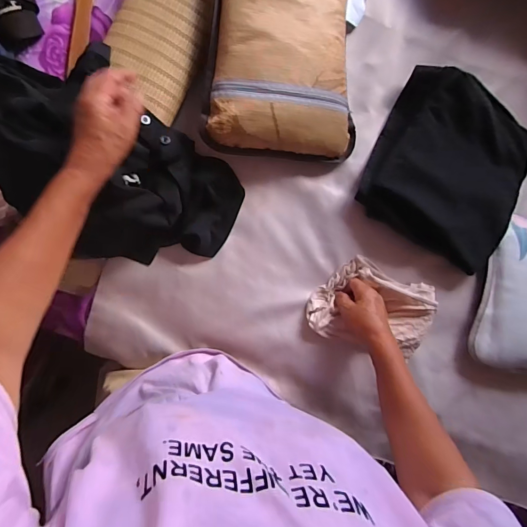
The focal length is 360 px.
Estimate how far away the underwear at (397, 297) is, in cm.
58.4
